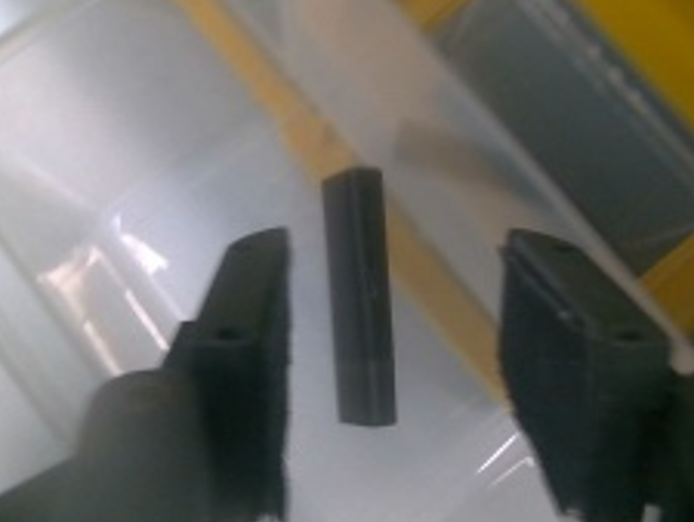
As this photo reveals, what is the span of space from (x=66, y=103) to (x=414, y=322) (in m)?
0.184

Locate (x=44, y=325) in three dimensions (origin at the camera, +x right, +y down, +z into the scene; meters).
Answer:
(-0.128, 0.027, 0.282)

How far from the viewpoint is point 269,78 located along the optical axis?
29.1 centimetres

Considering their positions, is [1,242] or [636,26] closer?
[636,26]

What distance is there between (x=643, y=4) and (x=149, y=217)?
239 mm

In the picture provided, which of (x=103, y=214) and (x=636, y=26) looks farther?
(x=103, y=214)

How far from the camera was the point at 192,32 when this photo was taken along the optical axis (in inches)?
12.11

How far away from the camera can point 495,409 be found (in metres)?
0.287

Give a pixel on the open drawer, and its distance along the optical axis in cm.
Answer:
[41,180], 29.1 cm

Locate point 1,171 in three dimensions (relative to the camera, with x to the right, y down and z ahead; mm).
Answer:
(-152, -39, 291)

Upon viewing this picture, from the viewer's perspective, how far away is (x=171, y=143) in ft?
0.978

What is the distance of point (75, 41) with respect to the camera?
11.91 inches

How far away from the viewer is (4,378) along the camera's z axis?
0.277 meters

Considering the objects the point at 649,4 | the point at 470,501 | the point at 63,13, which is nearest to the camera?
the point at 649,4

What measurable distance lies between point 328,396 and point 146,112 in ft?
0.492

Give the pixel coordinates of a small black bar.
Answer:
(359, 294)

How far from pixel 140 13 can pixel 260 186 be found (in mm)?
101

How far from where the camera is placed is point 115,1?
0.308m

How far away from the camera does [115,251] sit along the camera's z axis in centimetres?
28.9
